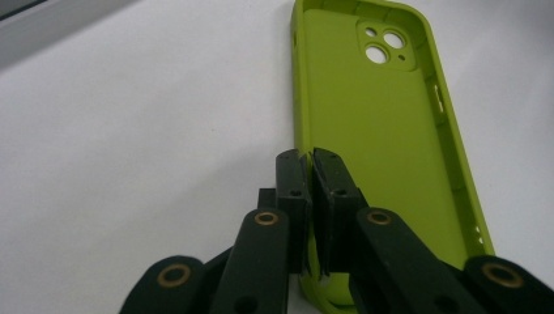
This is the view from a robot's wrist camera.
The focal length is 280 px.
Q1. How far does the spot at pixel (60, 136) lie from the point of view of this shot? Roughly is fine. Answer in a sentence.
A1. The spot at pixel (60, 136) sits about 4 inches away.

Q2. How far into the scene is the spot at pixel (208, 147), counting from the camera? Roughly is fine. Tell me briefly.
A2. About 4 inches.

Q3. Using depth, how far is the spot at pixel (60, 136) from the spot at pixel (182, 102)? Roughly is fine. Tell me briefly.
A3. Estimated: 2 inches.

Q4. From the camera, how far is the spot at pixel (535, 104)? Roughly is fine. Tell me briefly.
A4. Depth: 6 inches.

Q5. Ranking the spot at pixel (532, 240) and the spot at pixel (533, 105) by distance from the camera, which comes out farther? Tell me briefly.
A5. The spot at pixel (533, 105).

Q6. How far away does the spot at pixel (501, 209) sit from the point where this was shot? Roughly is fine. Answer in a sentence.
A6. The depth is 5 inches.

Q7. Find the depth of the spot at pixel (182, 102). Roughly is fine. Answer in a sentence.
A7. It's about 5 inches away.

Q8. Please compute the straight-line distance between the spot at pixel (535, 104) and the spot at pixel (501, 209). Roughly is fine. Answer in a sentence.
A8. They're about 3 inches apart.

